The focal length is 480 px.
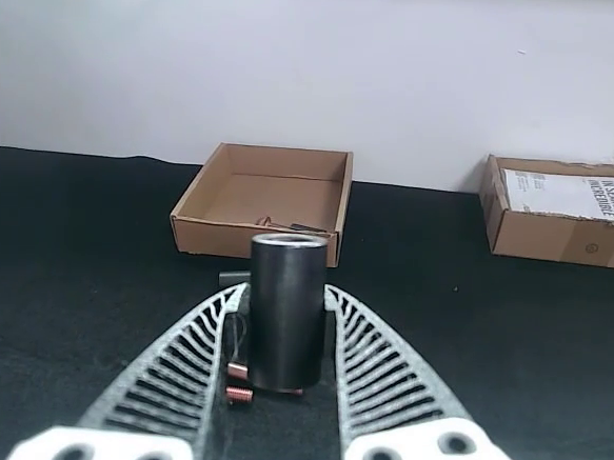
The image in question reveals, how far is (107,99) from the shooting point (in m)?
0.576

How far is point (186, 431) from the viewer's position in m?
0.085

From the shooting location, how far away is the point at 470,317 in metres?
0.408

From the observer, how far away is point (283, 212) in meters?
0.511

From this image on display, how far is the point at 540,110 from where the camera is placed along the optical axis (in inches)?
19.46

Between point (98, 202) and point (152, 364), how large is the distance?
0.502 metres

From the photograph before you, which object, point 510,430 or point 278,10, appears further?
point 278,10

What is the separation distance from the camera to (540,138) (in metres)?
0.510

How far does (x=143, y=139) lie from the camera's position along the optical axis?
0.599 meters

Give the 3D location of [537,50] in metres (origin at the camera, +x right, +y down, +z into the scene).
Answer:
(0.224, -0.175, 0.465)

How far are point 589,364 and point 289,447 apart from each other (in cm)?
23.2

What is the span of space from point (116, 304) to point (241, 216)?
15.2 cm

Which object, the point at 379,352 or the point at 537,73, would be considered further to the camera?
the point at 537,73

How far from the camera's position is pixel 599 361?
1.206 feet

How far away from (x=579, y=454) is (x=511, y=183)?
0.895ft

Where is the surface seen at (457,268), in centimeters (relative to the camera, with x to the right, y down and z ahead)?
(14.4, 3.7, 46.0)

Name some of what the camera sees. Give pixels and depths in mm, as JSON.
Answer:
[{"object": "upright black cylindrical sleeve", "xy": [286, 320], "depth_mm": 120}]
